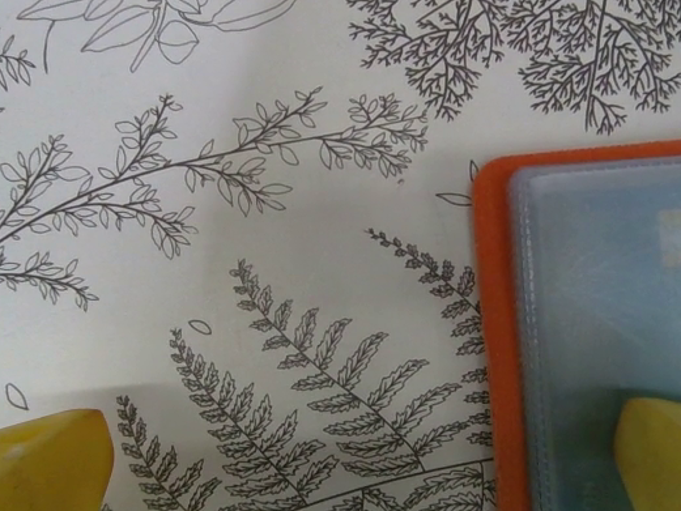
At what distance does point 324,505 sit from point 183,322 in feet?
0.16

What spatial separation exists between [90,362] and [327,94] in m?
0.08

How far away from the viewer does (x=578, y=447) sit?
0.10 metres

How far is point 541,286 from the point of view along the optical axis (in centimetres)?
9.7

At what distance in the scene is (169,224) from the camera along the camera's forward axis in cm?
11.0

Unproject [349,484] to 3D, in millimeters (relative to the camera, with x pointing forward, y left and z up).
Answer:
(104, -2, -46)

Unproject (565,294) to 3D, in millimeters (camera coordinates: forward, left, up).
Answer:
(97, -43, -8)

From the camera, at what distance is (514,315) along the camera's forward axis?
0.10 meters

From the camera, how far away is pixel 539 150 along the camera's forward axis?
10.4 centimetres

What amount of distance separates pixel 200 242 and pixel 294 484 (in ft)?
0.18

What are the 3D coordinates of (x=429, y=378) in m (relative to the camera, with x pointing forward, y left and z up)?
(0.104, -0.018, -0.025)

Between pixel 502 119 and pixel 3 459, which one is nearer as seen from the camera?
pixel 3 459

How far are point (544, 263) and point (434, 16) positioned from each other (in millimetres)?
57

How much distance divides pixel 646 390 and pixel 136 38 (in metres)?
0.13

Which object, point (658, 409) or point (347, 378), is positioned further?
point (347, 378)

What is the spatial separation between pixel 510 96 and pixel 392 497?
86 mm

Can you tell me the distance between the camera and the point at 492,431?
0.10 metres

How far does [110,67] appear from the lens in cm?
11.3

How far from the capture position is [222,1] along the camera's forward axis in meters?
0.11

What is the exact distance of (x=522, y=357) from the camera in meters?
0.10
